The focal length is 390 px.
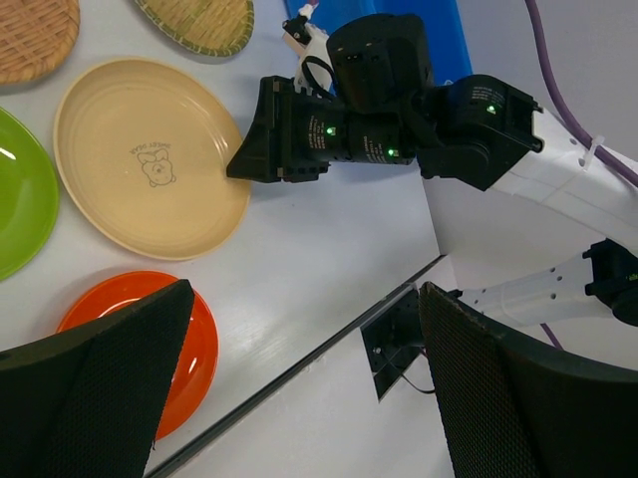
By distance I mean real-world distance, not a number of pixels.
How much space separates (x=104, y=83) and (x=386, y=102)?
258mm

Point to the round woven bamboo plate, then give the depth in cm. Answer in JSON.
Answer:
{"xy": [194, 20], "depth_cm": 44.3}

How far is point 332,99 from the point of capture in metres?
0.39

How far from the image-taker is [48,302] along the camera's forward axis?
30.9 cm

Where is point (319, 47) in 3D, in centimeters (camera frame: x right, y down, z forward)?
(0.1, -18.5, 36.8)

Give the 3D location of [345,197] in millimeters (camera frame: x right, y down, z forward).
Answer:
(43, -72, 632)

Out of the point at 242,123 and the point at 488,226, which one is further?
the point at 488,226

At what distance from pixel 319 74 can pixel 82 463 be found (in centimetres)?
37.2

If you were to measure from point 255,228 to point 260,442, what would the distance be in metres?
0.25

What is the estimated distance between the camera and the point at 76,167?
0.34m

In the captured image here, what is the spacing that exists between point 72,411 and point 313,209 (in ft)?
1.64

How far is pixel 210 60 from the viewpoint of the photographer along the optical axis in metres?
0.47

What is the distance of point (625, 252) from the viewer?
39.0cm

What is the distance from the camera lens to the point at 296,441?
1.560 feet

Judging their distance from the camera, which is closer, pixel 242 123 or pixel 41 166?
pixel 41 166

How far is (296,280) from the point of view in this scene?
523 millimetres

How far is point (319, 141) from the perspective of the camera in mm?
364
